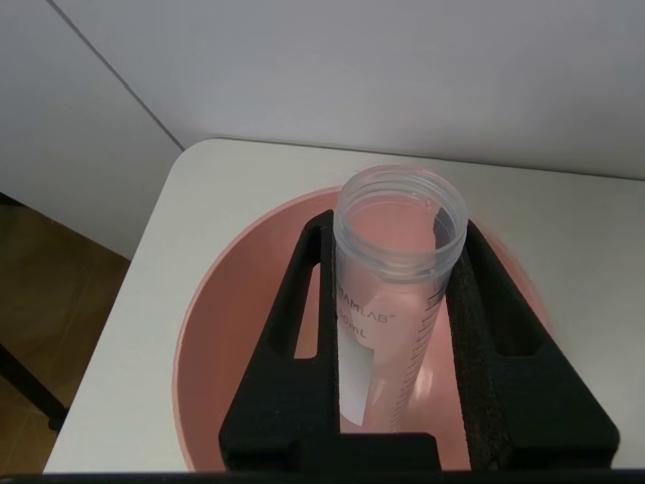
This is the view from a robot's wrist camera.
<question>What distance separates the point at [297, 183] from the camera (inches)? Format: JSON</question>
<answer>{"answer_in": 11.7}</answer>
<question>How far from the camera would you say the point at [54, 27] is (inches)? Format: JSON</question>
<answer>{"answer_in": 10.0}</answer>
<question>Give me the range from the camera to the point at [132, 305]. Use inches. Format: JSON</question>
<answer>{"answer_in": 11.5}</answer>
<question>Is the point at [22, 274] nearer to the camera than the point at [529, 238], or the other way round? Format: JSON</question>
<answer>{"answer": "point at [529, 238]"}</answer>
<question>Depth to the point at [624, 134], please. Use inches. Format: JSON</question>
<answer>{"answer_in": 8.4}</answer>
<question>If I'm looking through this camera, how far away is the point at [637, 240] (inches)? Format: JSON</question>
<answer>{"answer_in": 9.1}</answer>
